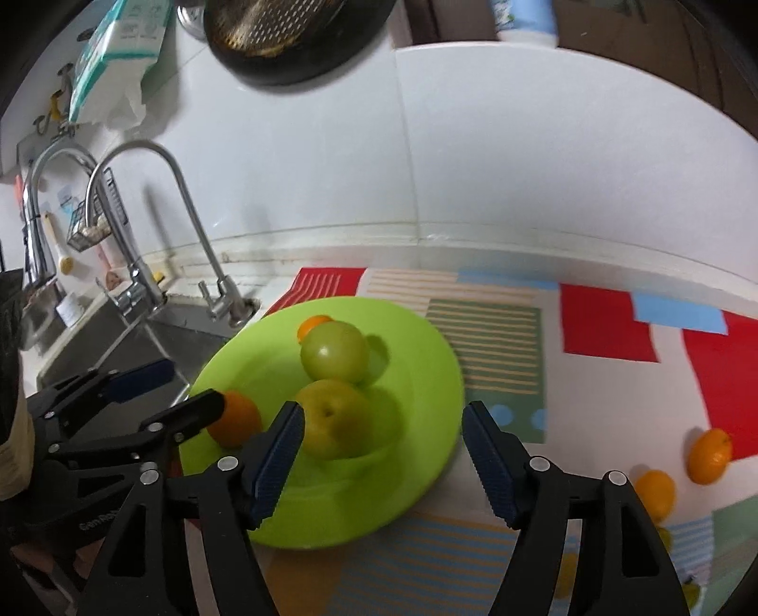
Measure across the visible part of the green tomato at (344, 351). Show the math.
Actual size ~ 4.7 cm
Edges: (301, 348), (368, 353)
Size in the image = sqrt((368 - 301)**2 + (353 - 348)**2) = 67 px
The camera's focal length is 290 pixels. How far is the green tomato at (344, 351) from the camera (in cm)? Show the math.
Distance from the camera = focal length * actual size / size in the image = 290 * 4.7 / 67 = 20.3 cm
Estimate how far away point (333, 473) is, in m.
0.162
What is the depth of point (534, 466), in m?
0.062
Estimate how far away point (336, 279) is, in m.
0.320
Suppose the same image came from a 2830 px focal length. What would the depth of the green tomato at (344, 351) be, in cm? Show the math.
Distance from the camera = focal length * actual size / size in the image = 2830 * 4.7 / 67 = 198.5 cm
